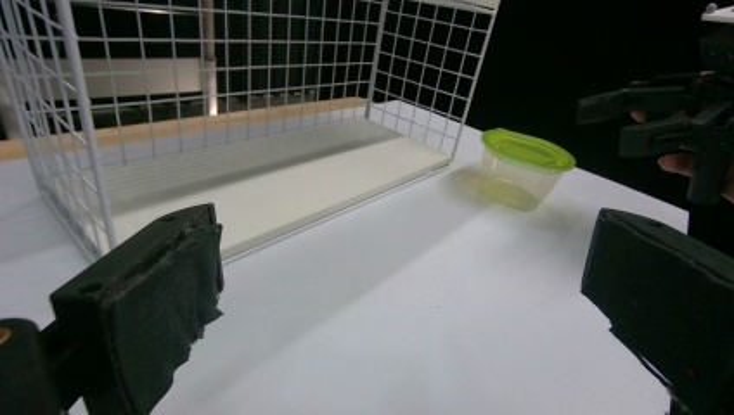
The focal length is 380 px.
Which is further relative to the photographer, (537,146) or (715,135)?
(537,146)

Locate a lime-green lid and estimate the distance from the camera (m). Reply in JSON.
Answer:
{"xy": [528, 151], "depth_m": 0.422}

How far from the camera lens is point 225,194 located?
1.056 feet

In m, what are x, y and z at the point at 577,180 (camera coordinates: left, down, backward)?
(-0.301, -0.039, -0.535)

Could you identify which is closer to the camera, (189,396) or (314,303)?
(189,396)

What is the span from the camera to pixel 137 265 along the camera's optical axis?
0.204 feet

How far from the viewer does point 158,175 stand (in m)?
0.33

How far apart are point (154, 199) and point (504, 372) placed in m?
0.28

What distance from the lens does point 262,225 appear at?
0.29m

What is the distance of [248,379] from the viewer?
0.648 ft

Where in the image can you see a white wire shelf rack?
(260, 111)

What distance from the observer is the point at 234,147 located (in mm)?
403

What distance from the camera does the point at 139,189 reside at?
0.30 meters

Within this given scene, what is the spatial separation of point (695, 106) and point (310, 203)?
342 mm

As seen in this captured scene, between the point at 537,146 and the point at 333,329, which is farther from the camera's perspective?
the point at 537,146

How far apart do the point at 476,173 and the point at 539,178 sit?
0.11m

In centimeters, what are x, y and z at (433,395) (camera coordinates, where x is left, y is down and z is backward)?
(-3.7, 10.4, -20.8)

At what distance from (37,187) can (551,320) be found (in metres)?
0.42

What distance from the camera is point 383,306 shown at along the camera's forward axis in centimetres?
26.0
